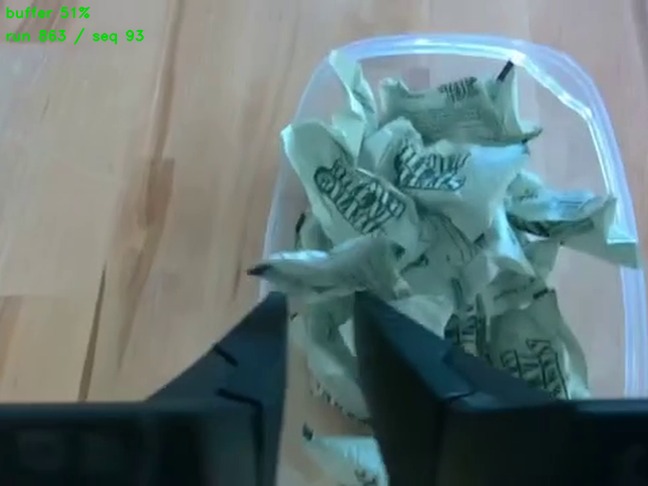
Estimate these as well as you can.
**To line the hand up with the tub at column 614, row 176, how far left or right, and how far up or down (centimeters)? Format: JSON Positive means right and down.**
{"right_cm": 11.7, "down_cm": -2.0}

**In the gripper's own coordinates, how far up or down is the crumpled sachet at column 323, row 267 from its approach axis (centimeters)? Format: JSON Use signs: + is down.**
{"down_cm": -0.9}

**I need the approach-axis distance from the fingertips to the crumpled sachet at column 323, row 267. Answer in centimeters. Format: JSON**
{"value_cm": 0.8}

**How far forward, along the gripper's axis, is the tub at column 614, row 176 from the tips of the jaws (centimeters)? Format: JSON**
{"value_cm": 7.2}

